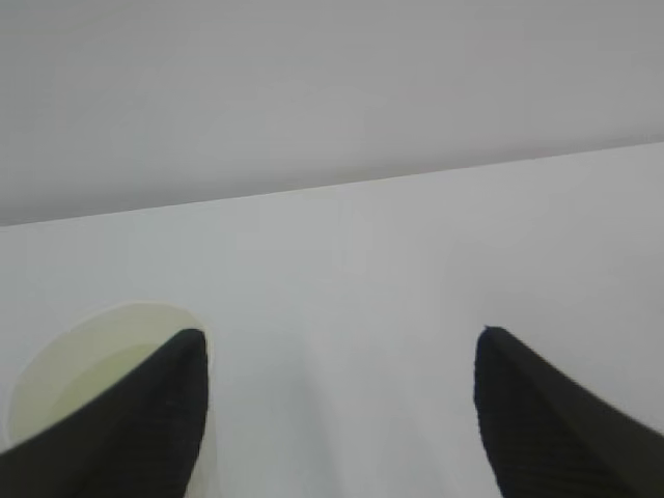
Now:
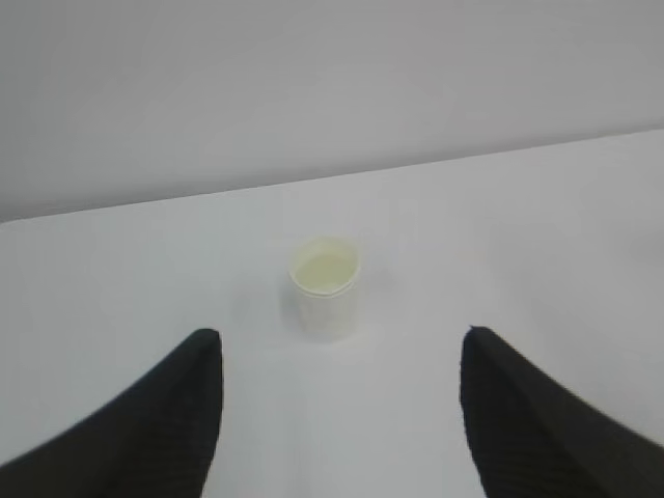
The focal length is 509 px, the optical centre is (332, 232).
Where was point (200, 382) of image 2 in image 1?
on the gripper
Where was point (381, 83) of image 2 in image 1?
[286, 40]
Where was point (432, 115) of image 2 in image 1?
[370, 105]
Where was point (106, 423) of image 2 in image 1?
on the gripper
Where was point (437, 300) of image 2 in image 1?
[402, 433]
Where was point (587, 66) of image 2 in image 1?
[594, 37]
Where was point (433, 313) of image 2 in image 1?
[396, 469]
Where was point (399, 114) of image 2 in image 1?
[320, 100]
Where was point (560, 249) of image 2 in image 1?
[609, 314]
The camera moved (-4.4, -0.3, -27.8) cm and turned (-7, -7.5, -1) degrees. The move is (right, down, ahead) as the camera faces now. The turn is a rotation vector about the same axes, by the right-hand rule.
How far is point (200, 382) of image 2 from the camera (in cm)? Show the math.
Same point in image 1: it moves with the camera, so can't triangulate
Depth by eye ≈ 10.3 cm
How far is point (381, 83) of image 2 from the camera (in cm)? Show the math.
Same point in image 1: (286, 40)
Lens distortion: small
Without the rotation = (286, 40) rotated by (7, 7.5, 1) degrees = (356, -34)
Shift in y = -34 - 83 = -117 px
Pixels from centre = -34 - 232 = -266 px
Depth = (focal length · move down - pixels from centre · move ahead) / shift = (509 · (-0.3) - (-266) · (-27.8)) / (-117) = (-152.7 - 7394.8) / (-117) = -7547.5 / (-117) = 64.5 cm
